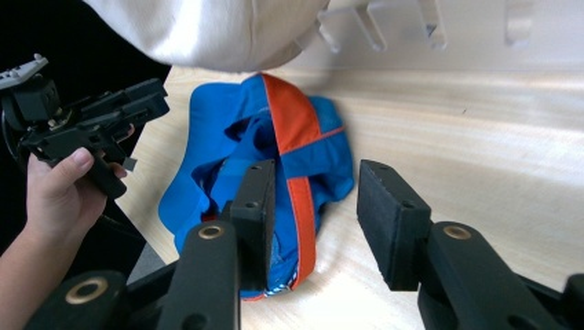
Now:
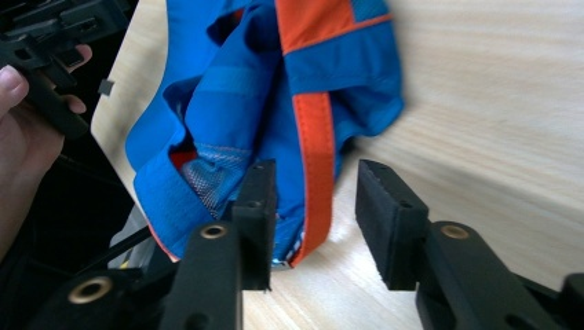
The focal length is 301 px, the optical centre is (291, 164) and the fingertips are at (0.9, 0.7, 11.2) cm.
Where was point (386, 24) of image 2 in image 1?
[340, 133]
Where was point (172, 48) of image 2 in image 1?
[193, 138]
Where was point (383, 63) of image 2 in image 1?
[339, 158]
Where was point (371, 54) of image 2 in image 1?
[332, 152]
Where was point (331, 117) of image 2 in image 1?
[310, 192]
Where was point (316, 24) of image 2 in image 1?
[298, 135]
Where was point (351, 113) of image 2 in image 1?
[324, 186]
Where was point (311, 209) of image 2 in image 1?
[302, 248]
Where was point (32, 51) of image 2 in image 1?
[102, 136]
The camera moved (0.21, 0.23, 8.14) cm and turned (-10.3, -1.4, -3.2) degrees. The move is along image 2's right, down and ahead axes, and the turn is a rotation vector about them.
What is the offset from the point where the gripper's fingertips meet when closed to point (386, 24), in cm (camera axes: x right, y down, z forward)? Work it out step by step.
Match in image 1: (340, 133)
Lens distortion: small
With the camera's turn undone = (340, 133) rotated by (10.3, 1.4, 3.2) degrees = (353, 80)
Disparity in y = 80 - 24 = 56 px
Pixels from centre = 80 - 164 = -84 px
Depth = (focal length * move down - pixels from centre * move ahead) / disparity = (301 * 0.23 - (-84) * 8.14) / 56 = (69.23 - (-683.76)) / 56 = 752.99 / 56 = 13.4 cm
Right of the camera = (x - centre x) * depth / focal length = (386 - 291) * 13.4 / 301 = 4.2 cm
Down from the camera = (y - centre y) * depth / focal length = (24 - 164) * 13.4 / 301 = -6.2 cm
From the fingertips = (right, down, depth) - fingertips = (4.2, -6.2, 13.4) - (0.9, 0.7, 11.2) = (3.3, -6.9, 2.2) cm
Between the fingers? no
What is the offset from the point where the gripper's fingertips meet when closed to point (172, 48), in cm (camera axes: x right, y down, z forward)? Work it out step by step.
Match in image 1: (193, 138)
Lens distortion: small
With the camera's turn undone = (193, 138) rotated by (10.3, 1.4, 3.2) degrees = (201, 77)
Disparity in x = 201 - 172 = 29 px
Pixels from centre = 201 - 291 = -90 px
Depth = (focal length * move right - pixels from centre * move ahead) / disparity = (301 * 0.21 - (-90) * 8.14) / 29 = (63.21 - (-732.6)) / 29 = 795.81 / 29 = 27.4 cm
Right of the camera ≈ -10.9 cm
Down from the camera ≈ -10.7 cm
From the fingertips = (right, down, depth) - fingertips = (-10.9, -10.7, 27.4) - (0.9, 0.7, 11.2) = (-11.8, -11.4, 16.2) cm
Between the fingers? no
